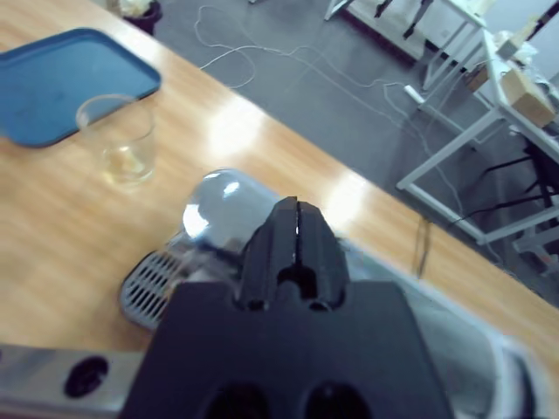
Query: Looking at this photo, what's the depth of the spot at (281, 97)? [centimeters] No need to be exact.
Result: 179cm
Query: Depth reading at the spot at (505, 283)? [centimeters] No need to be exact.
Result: 53cm
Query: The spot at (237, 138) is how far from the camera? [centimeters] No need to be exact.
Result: 43cm
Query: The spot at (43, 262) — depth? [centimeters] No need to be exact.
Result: 25cm
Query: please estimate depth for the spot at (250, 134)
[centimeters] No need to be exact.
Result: 45cm
